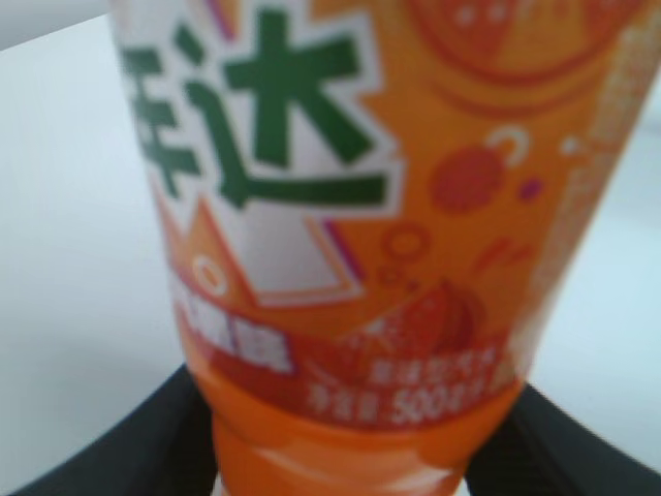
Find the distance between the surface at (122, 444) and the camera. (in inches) 3.1 inches
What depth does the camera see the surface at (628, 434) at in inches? 6.6 inches
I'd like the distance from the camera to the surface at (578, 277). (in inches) 8.8 inches
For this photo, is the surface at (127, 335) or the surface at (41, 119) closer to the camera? the surface at (127, 335)
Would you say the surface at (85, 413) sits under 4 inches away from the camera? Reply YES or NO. NO
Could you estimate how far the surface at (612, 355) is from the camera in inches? 7.5 inches
